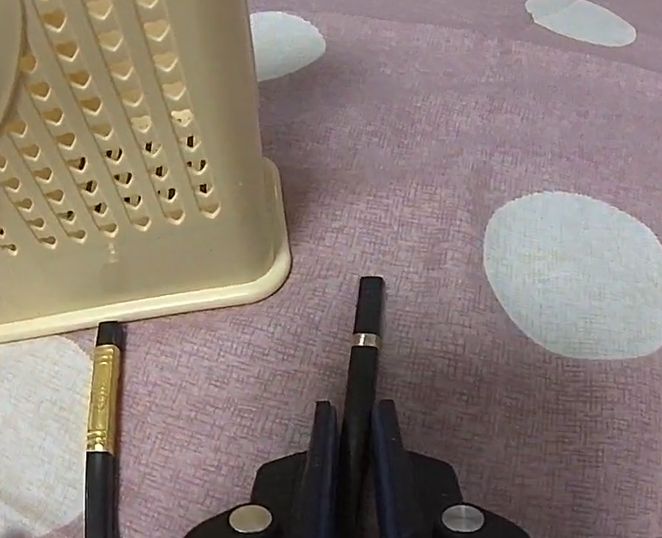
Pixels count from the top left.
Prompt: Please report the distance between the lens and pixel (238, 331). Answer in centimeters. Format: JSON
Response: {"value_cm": 14.7}

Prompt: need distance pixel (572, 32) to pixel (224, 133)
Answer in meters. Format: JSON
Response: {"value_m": 0.233}

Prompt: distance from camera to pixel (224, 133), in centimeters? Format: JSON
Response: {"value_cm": 10.9}

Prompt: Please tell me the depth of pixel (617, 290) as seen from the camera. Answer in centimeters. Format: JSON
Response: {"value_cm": 14.8}

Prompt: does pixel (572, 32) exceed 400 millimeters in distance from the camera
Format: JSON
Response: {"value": false}

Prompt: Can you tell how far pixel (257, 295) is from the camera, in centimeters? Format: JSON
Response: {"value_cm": 15.1}

